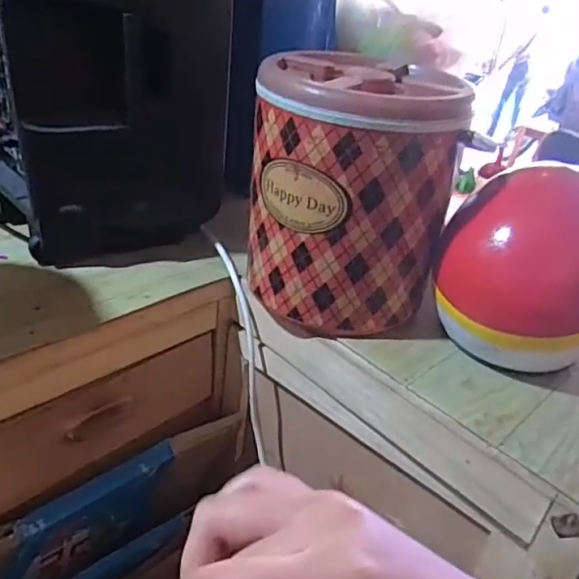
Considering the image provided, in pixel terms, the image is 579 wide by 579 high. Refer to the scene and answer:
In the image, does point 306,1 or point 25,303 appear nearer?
point 25,303

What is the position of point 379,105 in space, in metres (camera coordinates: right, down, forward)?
(0.100, -0.207, 0.632)

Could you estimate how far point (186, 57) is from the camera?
0.765 meters

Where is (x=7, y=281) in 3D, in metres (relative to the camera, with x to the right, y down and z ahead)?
(-0.408, -0.011, 0.817)

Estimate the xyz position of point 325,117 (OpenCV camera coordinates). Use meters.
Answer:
(0.040, -0.190, 0.626)

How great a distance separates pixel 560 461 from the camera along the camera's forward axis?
24.38 inches

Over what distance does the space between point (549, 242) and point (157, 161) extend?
0.537 m

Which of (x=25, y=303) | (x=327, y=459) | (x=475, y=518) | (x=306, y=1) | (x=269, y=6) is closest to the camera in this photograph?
(x=475, y=518)

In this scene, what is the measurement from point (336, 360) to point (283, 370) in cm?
12.9

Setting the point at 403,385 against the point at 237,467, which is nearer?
the point at 403,385

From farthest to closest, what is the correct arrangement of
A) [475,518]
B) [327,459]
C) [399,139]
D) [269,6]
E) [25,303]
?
[269,6] > [327,459] > [25,303] > [475,518] > [399,139]

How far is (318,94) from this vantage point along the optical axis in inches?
25.81

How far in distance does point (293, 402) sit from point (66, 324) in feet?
1.189

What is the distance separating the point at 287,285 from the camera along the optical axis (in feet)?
2.473

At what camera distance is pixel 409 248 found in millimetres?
718

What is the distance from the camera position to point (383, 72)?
0.748m

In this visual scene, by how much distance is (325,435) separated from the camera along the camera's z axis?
0.870m

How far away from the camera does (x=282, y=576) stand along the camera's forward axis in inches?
6.14

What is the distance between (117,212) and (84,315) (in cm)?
17.4

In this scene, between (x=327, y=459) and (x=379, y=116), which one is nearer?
(x=379, y=116)

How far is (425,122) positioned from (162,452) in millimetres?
609

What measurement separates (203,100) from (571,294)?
1.832 feet

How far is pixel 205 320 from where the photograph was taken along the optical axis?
0.903 m
